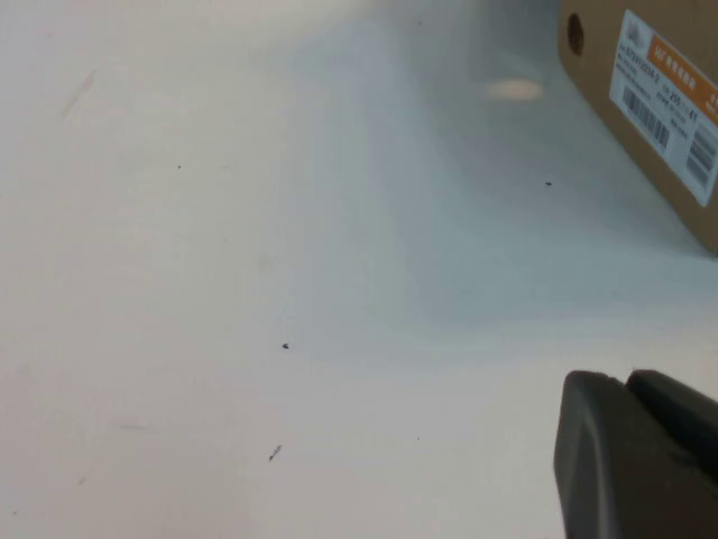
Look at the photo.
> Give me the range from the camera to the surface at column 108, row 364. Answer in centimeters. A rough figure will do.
28
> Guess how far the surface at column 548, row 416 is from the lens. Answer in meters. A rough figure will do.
0.25
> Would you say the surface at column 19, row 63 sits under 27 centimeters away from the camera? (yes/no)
no
